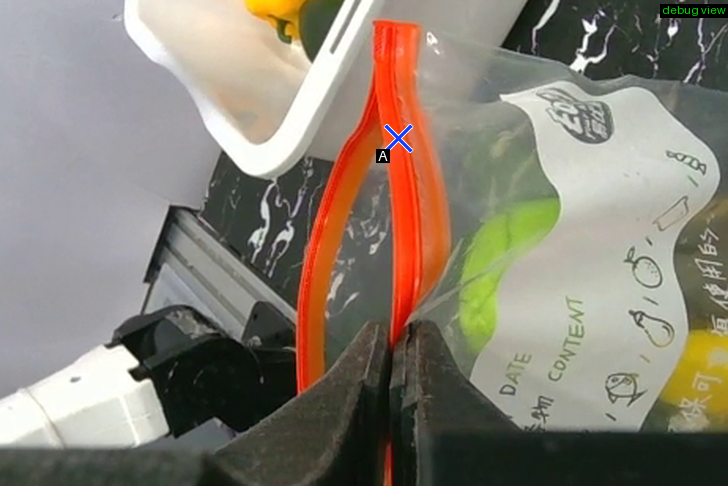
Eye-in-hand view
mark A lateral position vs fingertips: 0.1 cm right.
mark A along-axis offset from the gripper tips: 3.5 cm.
